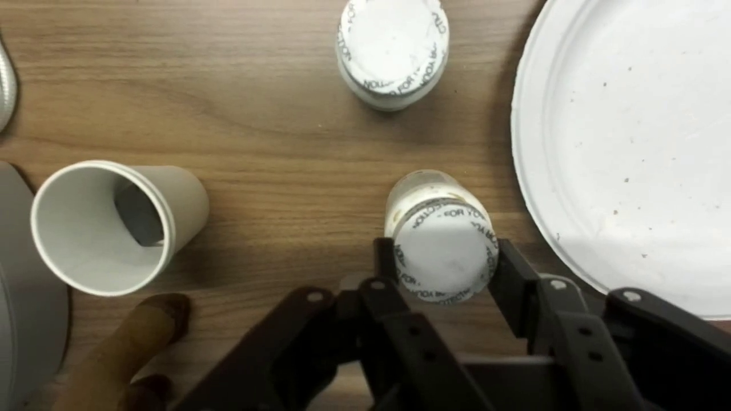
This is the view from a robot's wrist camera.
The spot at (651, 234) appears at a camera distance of 23.9 centimetres.
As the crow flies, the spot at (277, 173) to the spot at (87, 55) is 12.4 centimetres.
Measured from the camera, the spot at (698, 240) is 23.8 centimetres away.
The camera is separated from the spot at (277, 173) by 24.4 centimetres.
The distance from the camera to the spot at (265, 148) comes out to 24.1 centimetres.
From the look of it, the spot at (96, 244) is 21.3 centimetres from the camera.
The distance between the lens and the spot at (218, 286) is 25.9 centimetres.
